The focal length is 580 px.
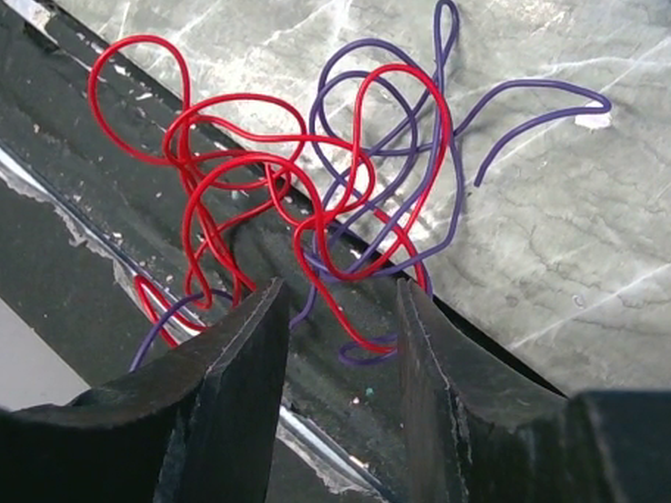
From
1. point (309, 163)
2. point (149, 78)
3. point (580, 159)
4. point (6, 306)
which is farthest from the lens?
point (6, 306)

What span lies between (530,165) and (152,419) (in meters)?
0.138

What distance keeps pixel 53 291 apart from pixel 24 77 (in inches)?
3.58

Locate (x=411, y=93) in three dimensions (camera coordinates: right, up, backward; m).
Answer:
(0.024, 0.050, -0.181)

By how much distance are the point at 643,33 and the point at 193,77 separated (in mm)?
150

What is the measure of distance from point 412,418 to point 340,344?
0.090 m

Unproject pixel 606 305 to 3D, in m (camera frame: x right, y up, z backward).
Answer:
(0.079, -0.016, -0.165)

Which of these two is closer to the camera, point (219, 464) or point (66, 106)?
point (219, 464)

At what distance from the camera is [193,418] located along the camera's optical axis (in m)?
0.074

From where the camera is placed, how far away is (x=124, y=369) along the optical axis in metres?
0.234

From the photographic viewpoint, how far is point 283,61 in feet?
0.644

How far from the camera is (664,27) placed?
15.1 centimetres

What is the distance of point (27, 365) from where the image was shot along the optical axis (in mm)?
256

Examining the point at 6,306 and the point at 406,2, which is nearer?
the point at 406,2

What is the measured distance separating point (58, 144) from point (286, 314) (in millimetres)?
148

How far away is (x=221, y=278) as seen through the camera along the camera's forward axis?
216 mm

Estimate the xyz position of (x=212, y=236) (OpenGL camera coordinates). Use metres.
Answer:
(-0.044, 0.006, -0.208)

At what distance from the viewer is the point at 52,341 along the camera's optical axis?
24.8 cm

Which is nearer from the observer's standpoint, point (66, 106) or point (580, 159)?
point (580, 159)

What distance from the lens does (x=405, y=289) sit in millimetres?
137

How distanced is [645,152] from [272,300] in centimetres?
11.2

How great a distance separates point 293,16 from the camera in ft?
0.634

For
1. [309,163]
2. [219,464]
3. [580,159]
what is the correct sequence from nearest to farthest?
[219,464] < [580,159] < [309,163]
